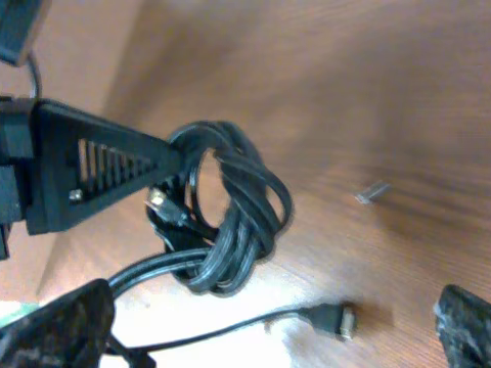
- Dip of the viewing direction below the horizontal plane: 38 degrees
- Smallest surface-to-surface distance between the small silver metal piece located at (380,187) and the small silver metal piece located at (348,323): 2.8 inches
